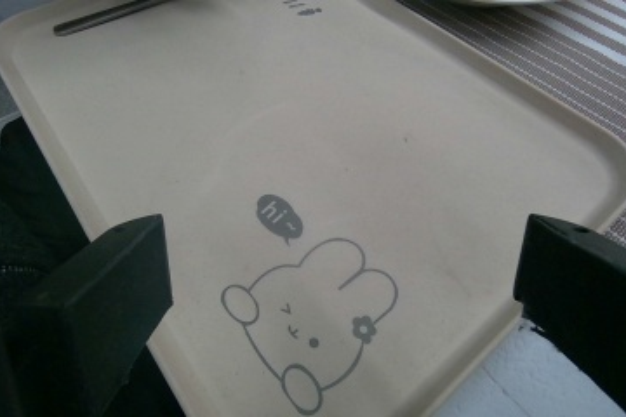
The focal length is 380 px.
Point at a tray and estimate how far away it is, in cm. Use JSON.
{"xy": [345, 157], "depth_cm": 22.7}
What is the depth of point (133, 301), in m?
0.077
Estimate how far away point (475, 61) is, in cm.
26.1
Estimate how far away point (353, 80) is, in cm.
26.2
